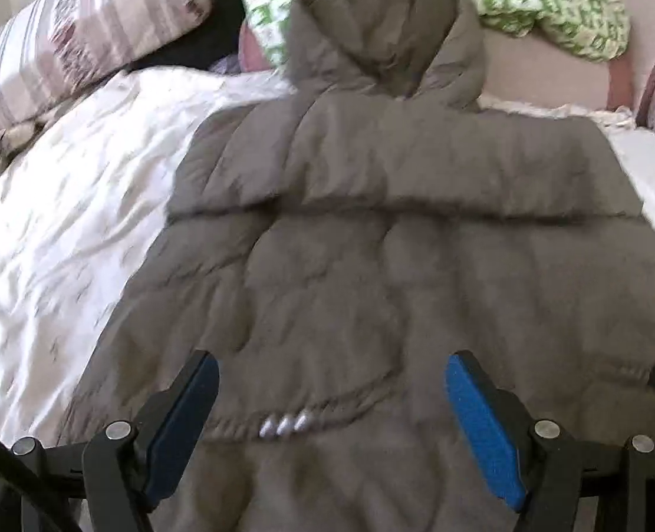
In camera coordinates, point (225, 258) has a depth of 26.0 centimetres.
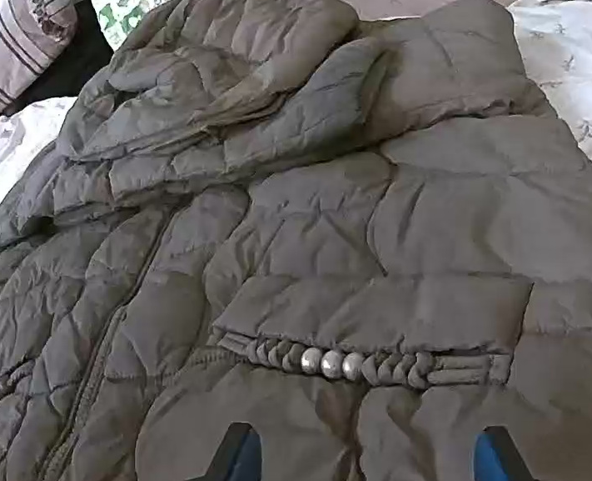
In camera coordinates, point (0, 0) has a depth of 69.4 centimetres.
